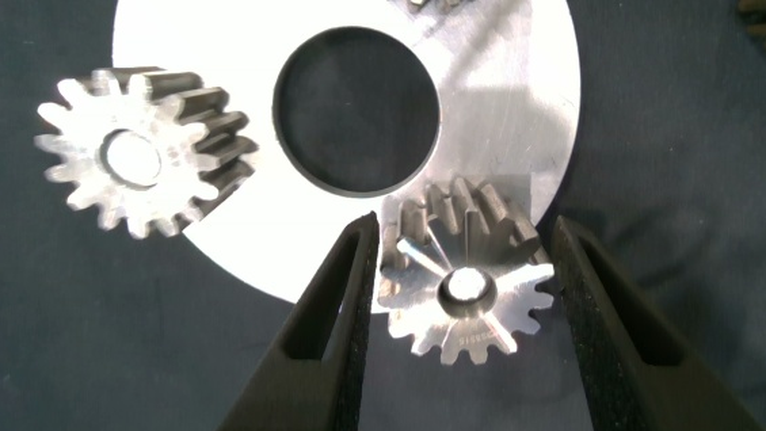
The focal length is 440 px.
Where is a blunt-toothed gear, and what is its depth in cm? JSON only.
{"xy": [149, 148], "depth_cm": 10.8}
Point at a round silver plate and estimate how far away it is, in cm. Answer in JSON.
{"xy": [496, 52], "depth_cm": 13.2}
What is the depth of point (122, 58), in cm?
12.5
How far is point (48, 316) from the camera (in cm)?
16.3
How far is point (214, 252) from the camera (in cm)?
14.9
